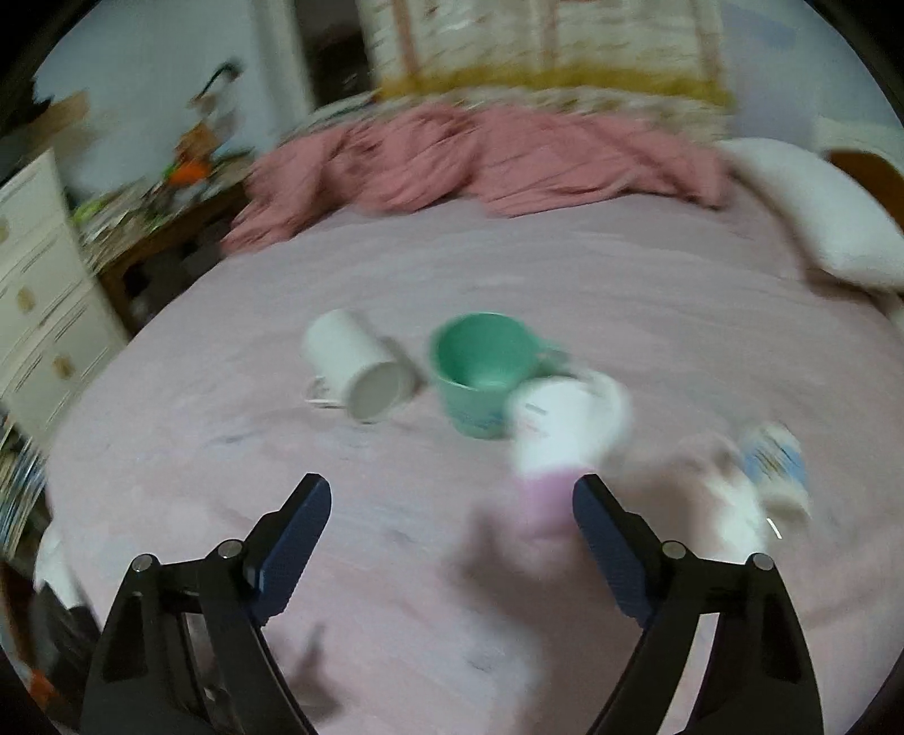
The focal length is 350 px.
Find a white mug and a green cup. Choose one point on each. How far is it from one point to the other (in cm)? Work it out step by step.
White mug: at (362, 379), depth ≈ 31.5 cm
Green cup: at (481, 355), depth ≈ 32.3 cm
Difference across the image ≈ 11.3 cm
Depth difference = 32.3 - 31.5 = 0.8 cm
Distance = sqrt(difference across the image^2 + depth difference^2) = sqrt(11.3^2 + 0.8^2) = 11.3 cm
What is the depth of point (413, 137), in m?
0.786
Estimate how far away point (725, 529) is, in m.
0.194
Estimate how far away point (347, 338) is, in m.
0.341
